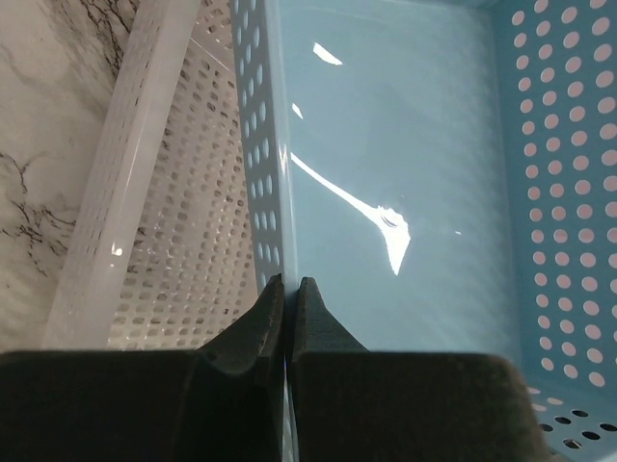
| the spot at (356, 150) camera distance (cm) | 22 |
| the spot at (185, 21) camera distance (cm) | 17 |
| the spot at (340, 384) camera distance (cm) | 3 |
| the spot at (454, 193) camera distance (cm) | 25 |
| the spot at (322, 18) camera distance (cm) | 21 |
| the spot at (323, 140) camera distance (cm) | 21 |
